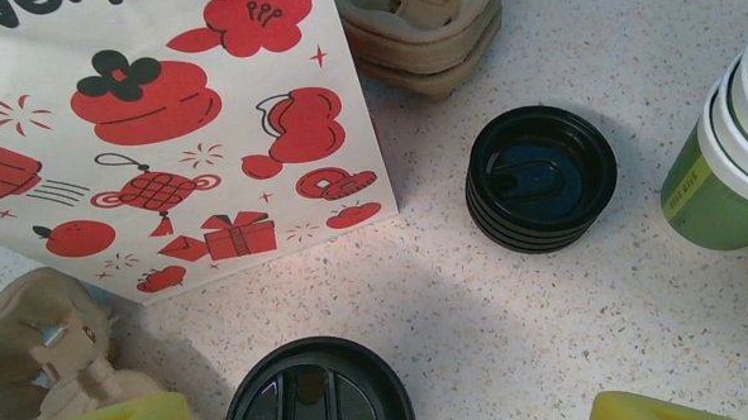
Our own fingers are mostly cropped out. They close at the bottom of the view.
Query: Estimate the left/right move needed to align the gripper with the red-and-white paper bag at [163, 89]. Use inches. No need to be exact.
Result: left 4
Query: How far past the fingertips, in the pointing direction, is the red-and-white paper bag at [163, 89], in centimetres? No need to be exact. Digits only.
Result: 14
